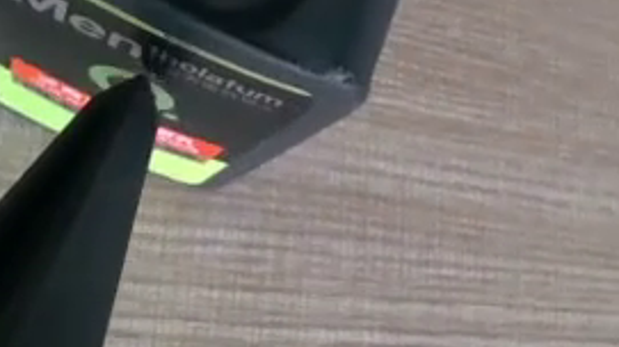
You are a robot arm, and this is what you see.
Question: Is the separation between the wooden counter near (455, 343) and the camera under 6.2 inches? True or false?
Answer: false

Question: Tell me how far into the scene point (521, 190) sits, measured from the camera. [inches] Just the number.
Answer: 9.2

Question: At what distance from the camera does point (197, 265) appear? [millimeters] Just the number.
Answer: 193

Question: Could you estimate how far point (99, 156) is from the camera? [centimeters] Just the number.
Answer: 10.1

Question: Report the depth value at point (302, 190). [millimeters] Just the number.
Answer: 205

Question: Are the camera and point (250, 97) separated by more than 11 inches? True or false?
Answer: false

